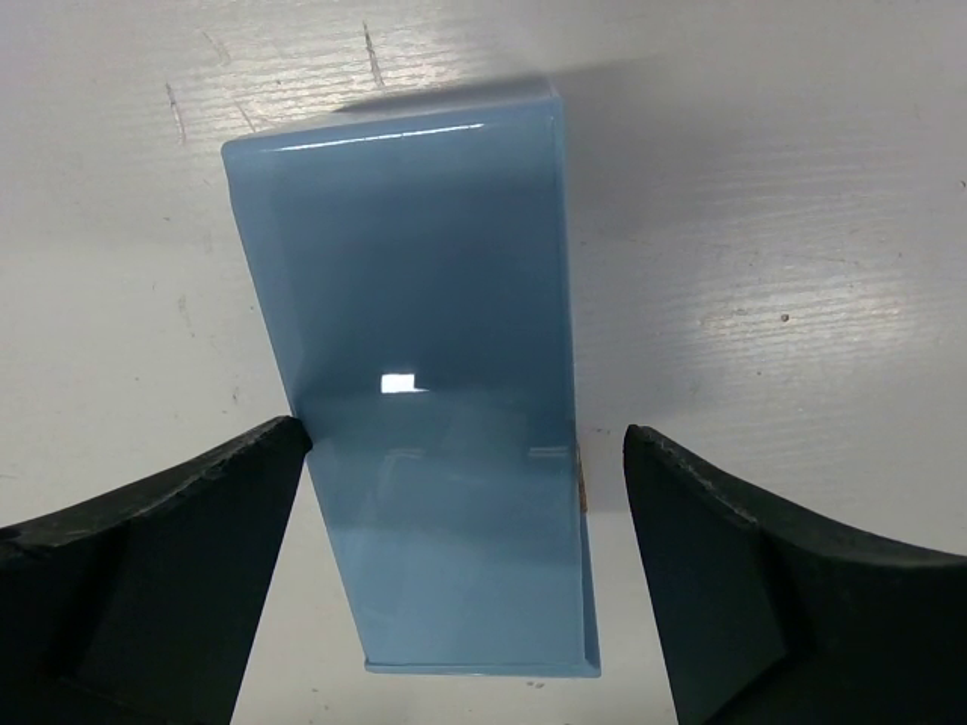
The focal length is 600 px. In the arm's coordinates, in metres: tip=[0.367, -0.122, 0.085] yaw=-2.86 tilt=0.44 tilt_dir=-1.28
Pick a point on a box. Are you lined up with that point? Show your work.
Box: at (416, 363)
Spot straight below the gripper: (459, 434)
Offset right in the image ≈ -0.010 m
Offset up in the image ≈ 0.020 m
Image right, in the arm's axes = (cos(yaw), sin(yaw)) = (cos(-2.86), sin(-2.86)) = (-0.961, -0.278)
Image up, in the arm's axes = (-sin(yaw), cos(yaw)) = (0.278, -0.961)
Move = offset right × image right + offset up × image up = -0.010 × (-0.961, -0.278) + 0.020 × (0.278, -0.961) = (0.015, -0.016) m
Goal = tip + move = (0.367, -0.122) + (0.015, -0.016) = (0.382, -0.138) m
Distance to move = √(0.015² + (-0.016)²) = 0.022 m
Lined up (within 0.02 m)? 0.022 ≥ 0.02, so no
